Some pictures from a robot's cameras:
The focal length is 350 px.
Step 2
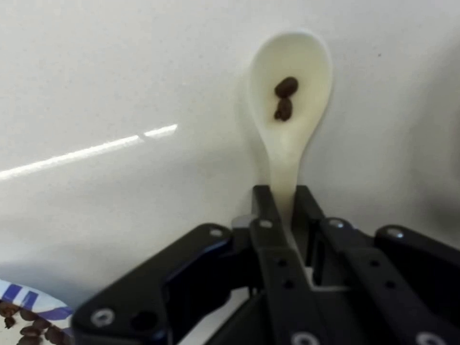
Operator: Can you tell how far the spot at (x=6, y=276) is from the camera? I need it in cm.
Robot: It's roughly 17.4 cm from the lens.
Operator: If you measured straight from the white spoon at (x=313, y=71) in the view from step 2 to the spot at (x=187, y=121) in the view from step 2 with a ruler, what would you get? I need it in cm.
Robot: Close to 5.9 cm.
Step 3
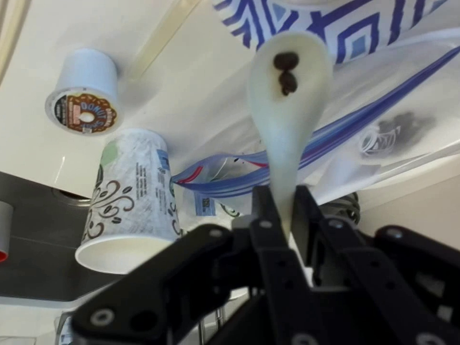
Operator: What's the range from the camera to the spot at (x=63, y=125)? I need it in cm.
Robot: It's about 24.1 cm away.
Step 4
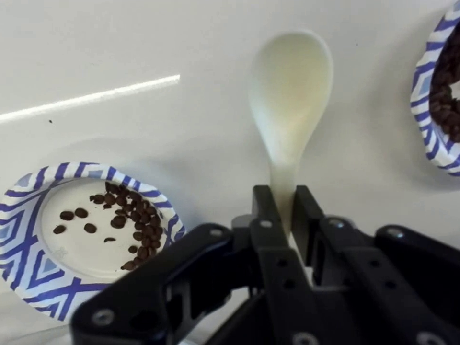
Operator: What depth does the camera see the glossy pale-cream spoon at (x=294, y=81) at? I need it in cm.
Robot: About 15.4 cm from the camera.
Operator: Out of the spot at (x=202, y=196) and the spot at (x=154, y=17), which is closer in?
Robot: The spot at (x=154, y=17).
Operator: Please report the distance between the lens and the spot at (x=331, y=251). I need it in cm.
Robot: Maybe 11.4 cm.
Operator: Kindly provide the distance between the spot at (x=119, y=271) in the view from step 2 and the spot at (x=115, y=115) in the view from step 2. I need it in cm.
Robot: It comes to 8.0 cm.
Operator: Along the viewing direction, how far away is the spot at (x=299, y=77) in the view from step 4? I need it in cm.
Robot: Around 15.4 cm.
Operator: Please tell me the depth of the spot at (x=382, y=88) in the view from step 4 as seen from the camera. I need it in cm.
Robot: Its depth is about 26.3 cm.
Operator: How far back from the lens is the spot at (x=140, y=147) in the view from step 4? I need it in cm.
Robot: Close to 26.8 cm.
